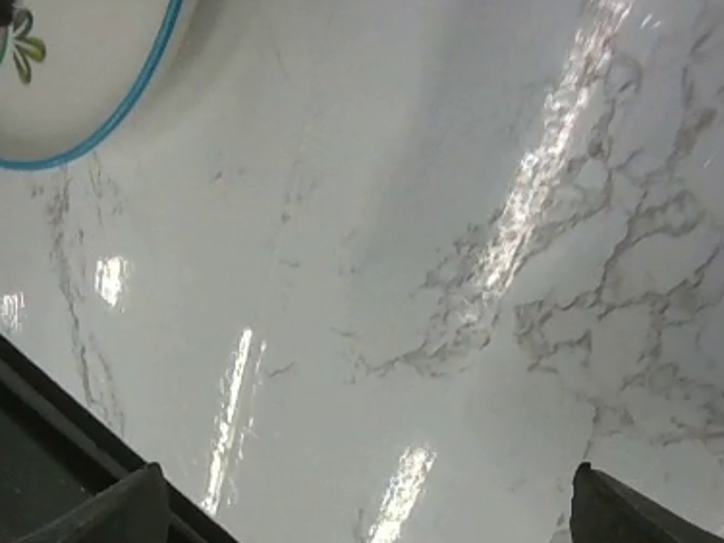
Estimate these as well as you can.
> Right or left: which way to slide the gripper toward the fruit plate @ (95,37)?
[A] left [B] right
[A] left
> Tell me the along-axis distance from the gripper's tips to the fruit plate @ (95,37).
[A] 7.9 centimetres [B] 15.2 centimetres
[B] 15.2 centimetres
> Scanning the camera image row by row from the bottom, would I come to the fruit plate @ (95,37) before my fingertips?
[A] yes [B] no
[B] no
